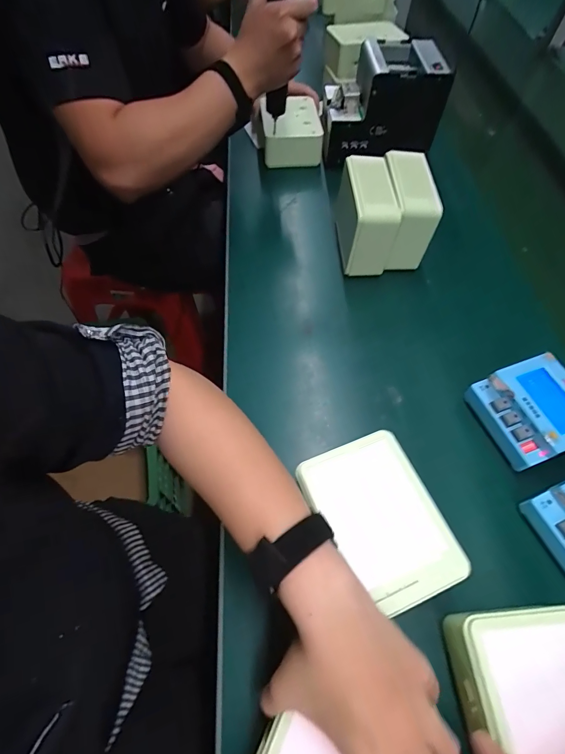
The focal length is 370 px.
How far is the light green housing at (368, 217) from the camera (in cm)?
54.3
